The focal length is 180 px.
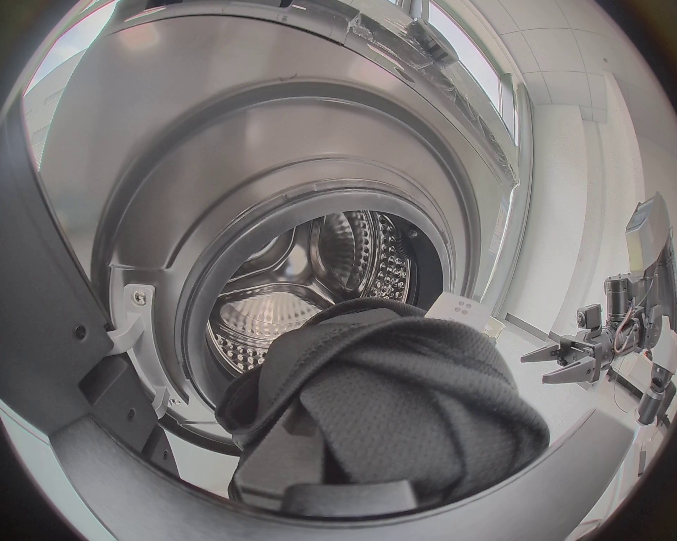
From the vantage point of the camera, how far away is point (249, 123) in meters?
0.08

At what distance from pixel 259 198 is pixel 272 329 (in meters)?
0.43

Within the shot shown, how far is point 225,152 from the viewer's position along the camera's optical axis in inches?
3.19

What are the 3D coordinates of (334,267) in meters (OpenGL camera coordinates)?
(-0.010, 0.007, -0.489)

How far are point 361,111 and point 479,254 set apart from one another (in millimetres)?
251

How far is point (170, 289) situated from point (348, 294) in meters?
0.47

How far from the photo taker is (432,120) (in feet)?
0.40

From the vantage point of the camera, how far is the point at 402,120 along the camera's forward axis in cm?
11.7

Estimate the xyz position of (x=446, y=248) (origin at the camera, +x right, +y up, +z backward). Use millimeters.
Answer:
(125, 26, -191)

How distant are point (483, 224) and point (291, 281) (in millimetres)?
394

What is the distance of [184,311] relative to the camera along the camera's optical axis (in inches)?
3.71

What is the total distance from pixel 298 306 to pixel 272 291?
0.09 m

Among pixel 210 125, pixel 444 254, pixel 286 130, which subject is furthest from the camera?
pixel 444 254

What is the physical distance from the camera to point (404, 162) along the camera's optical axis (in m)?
0.14

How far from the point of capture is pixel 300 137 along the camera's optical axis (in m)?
0.10

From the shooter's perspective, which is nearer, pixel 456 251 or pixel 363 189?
pixel 363 189

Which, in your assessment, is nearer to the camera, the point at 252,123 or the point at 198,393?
the point at 252,123

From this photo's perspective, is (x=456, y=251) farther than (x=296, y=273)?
No

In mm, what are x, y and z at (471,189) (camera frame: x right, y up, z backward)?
(160, 97, -177)

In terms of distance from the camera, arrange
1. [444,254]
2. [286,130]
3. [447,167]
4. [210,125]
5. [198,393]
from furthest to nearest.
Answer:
1. [444,254]
2. [447,167]
3. [198,393]
4. [286,130]
5. [210,125]

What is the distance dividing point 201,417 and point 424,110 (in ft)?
1.14

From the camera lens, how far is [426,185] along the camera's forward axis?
0.503 feet

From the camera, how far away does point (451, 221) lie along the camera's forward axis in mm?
186
